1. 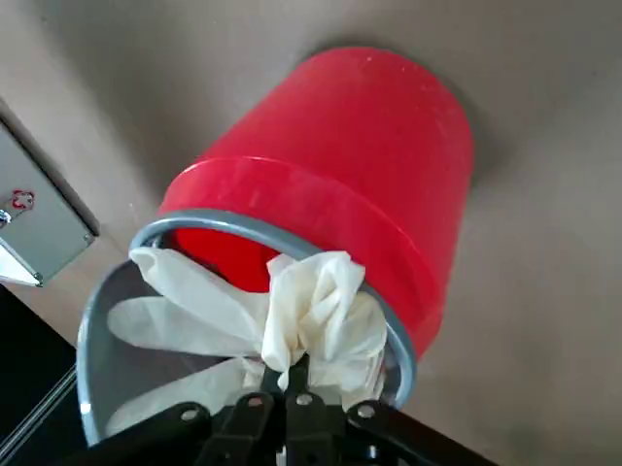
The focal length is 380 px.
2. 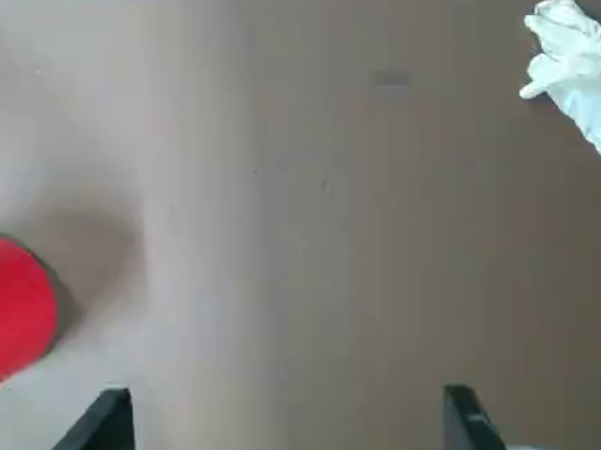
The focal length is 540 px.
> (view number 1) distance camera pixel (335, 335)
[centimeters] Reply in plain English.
Maybe 14.2 centimetres.
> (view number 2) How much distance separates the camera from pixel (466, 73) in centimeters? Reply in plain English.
The camera is 61.7 centimetres from pixel (466, 73).
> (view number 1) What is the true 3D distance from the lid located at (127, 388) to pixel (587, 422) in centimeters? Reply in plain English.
Roughly 57.0 centimetres in a straight line.
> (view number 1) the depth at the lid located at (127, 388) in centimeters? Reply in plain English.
The camera is 17.3 centimetres from the lid located at (127, 388).
